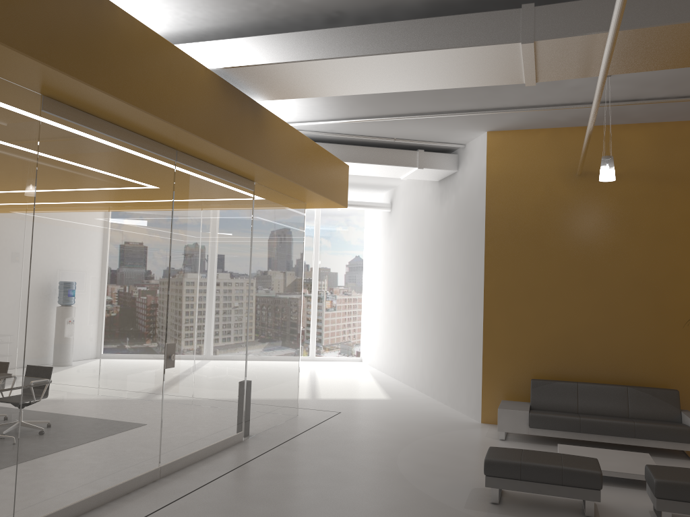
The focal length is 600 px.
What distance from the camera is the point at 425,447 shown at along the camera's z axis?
24.6 feet

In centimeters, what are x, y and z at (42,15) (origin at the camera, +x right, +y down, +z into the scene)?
(-194, -156, 383)

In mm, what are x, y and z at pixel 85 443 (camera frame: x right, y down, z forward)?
(-2141, 1528, 4937)

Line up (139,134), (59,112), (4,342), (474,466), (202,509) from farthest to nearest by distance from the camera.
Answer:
(474,466) → (139,134) → (202,509) → (59,112) → (4,342)

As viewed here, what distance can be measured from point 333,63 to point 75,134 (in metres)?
2.36

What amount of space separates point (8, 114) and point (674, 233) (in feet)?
26.9

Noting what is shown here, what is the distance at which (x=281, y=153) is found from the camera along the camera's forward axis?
730cm

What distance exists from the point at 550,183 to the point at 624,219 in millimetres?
1170

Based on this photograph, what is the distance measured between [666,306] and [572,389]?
5.80 ft

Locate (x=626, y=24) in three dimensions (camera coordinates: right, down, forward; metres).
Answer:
(2.21, -1.84, 4.70)

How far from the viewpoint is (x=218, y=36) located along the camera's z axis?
6.20 metres

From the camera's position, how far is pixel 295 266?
898 centimetres

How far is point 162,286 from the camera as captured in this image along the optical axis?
19.3 ft

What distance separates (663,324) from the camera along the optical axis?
8.37 m

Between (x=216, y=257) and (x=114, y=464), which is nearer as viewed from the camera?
(x=114, y=464)

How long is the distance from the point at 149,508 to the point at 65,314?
180 cm

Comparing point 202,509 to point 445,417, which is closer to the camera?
point 202,509

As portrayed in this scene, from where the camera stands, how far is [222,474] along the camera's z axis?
610 centimetres

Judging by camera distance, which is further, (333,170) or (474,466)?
(333,170)

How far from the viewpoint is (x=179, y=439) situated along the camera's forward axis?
244 inches

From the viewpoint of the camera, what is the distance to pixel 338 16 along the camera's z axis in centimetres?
566

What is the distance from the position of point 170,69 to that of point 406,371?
30.0 ft

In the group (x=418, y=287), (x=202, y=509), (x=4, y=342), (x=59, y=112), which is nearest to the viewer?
(x=4, y=342)
